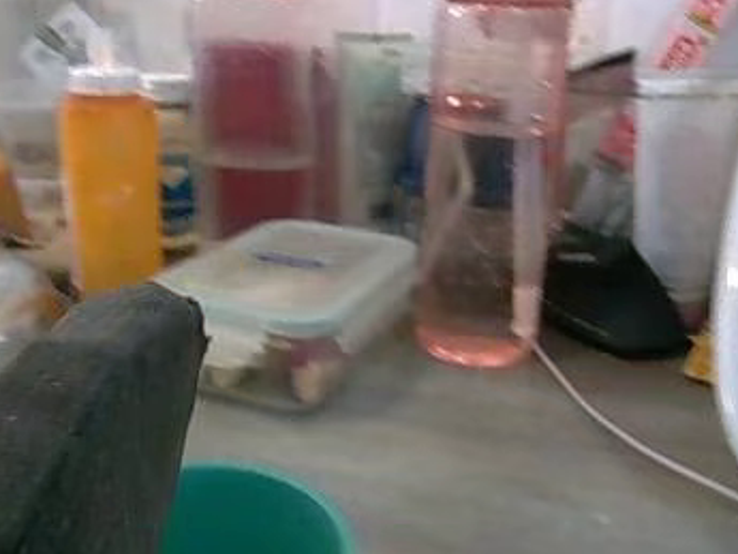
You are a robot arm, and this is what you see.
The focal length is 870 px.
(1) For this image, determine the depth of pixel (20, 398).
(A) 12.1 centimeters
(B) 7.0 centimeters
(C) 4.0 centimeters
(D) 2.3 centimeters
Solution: B
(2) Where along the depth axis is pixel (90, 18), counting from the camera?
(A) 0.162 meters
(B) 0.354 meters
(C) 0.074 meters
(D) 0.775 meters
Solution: D
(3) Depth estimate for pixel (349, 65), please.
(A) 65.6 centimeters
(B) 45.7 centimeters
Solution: A
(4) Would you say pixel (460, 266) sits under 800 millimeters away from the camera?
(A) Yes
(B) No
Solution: A
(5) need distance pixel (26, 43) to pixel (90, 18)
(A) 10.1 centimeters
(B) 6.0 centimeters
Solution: B
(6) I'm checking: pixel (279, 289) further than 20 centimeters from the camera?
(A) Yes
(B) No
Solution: A
